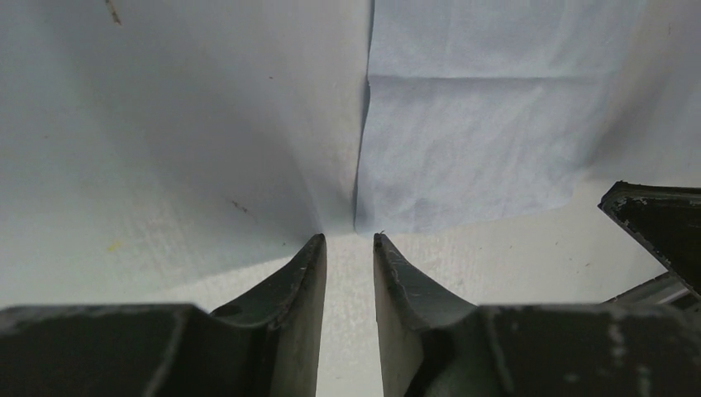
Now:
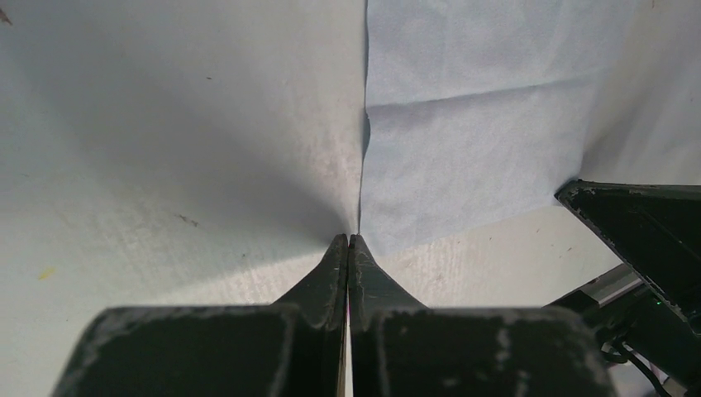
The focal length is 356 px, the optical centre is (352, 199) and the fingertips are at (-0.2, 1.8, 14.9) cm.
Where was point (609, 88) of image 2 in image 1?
[614, 90]
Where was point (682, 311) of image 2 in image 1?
out of view
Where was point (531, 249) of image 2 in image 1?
[550, 261]
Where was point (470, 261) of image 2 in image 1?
[491, 269]
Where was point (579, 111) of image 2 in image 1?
[582, 110]
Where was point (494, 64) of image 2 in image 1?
[498, 49]
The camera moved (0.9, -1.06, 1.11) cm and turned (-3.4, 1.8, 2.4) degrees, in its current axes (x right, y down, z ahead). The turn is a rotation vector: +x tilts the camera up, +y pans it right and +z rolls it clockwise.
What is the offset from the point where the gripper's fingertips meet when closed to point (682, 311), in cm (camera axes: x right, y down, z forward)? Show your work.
In image 1: out of view, so can't triangulate
Estimated depth: about 17.2 cm
Right of the camera: about 16.1 cm
Down from the camera: about 5.4 cm
From the fingertips = (right, down, depth) - fingertips = (16.1, 5.4, 17.2) - (-0.2, 1.8, 14.9) = (16.3, 3.6, 2.3) cm
Would closing now pinch that exact spot? no
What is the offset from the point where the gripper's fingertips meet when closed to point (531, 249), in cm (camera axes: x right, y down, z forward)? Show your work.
In image 1: (550, 261)
Lens distortion: small
Without the rotation = (550, 261) rotated by (3.4, -1.8, -2.4) degrees = (536, 231)
Parallax in y = 231 - 249 = -18 px
Pixels from centre = 231 - 199 = 32 px
Depth = (focal length * move down - pixels from centre * move ahead) / parallax = (356 * (-1.06) - 32 * 1.11) / (-18) = (-377.36 - 35.52) / (-18) = -412.88 / (-18) = 22.9 cm
Right of the camera = (x - centre x) * depth / focal length = (531 - 352) * 22.9 / 356 = 11.5 cm
Down from the camera = (y - centre y) * depth / focal length = (249 - 199) * 22.9 / 356 = 3.2 cm
From the fingertips = (right, down, depth) - fingertips = (11.5, 3.2, 22.9) - (-0.2, 1.8, 14.9) = (11.7, 1.4, 8.0) cm
Would closing now pinch that exact spot? no
